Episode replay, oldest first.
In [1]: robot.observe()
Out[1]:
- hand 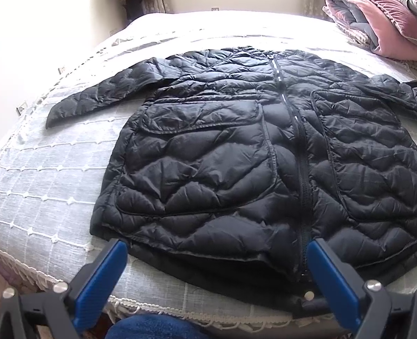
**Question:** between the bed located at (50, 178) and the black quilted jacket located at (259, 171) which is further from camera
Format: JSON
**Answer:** {"answer": "bed"}

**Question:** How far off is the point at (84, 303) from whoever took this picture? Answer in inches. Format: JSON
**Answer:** {"answer_in": 2.4}

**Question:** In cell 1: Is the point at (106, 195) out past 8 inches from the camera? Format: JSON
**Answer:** {"answer": true}

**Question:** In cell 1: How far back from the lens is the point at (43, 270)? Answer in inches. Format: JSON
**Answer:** {"answer_in": 8.6}

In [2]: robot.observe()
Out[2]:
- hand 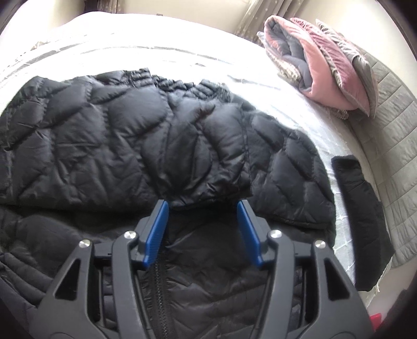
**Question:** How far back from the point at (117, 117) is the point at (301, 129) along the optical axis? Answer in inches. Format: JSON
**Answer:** {"answer_in": 7.6}

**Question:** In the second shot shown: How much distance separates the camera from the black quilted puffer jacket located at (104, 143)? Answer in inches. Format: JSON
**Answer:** {"answer_in": 4.8}

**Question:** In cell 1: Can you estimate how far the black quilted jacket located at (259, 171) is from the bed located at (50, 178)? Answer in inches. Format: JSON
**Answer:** {"answer_in": 14.7}

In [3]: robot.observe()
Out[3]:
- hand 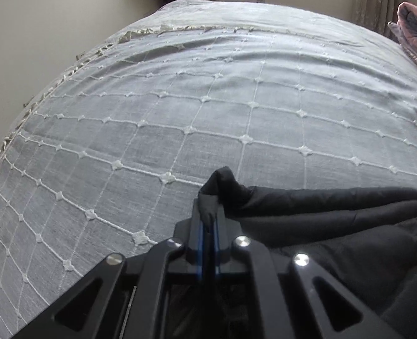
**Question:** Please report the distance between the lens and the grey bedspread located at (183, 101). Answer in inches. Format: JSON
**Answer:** {"answer_in": 10.6}

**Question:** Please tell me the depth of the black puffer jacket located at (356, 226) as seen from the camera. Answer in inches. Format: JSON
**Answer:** {"answer_in": 5.4}

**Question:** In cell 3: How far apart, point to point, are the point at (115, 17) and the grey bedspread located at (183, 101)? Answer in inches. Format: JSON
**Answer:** {"answer_in": 59.2}

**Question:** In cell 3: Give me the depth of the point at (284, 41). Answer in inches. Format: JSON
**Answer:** {"answer_in": 14.6}

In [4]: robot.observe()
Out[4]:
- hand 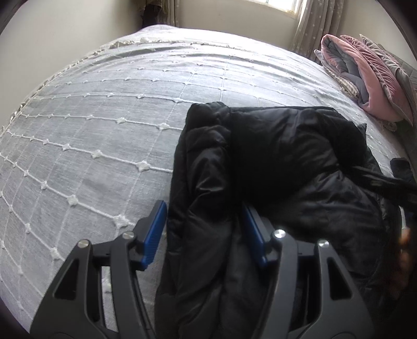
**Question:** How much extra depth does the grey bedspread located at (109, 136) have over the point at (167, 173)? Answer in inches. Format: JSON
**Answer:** {"answer_in": 1.0}

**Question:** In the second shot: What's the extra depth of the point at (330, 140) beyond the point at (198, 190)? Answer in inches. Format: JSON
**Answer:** {"answer_in": 10.1}

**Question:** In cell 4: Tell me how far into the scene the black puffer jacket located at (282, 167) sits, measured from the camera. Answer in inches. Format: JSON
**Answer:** {"answer_in": 5.1}

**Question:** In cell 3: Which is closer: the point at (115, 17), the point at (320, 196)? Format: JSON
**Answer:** {"answer": "point at (320, 196)"}

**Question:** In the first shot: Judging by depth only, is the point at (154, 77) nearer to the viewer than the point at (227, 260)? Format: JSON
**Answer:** {"answer": false}

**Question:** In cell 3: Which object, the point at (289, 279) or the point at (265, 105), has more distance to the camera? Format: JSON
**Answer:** {"answer": "point at (265, 105)"}

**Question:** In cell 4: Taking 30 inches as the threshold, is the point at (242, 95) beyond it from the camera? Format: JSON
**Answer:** {"answer": false}

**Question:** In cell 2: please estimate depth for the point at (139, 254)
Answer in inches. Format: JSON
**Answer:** {"answer_in": 2.5}

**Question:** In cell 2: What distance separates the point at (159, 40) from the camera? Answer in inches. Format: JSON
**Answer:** {"answer_in": 14.0}

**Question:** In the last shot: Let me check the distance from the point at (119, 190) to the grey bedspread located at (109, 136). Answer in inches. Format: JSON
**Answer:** {"answer_in": 3.6}

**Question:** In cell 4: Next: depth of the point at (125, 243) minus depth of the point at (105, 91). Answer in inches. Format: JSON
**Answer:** {"answer_in": -7.9}

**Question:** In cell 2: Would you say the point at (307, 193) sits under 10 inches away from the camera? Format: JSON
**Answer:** {"answer": true}

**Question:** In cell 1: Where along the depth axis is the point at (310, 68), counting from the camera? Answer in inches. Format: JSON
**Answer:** {"answer_in": 17.6}

